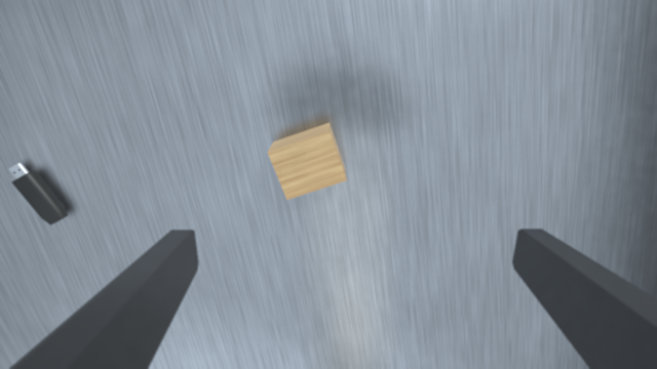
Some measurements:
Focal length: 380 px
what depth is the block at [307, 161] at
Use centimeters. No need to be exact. About 20 cm from the camera.
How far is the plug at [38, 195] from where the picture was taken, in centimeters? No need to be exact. The camera is 22 cm from the plug at [38, 195].
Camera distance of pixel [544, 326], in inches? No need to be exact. Its depth is about 10 in.
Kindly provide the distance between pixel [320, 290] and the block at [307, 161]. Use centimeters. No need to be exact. ~10 cm
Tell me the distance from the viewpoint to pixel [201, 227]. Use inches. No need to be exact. 9 in, roughly.
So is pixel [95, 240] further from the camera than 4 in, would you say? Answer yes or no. yes
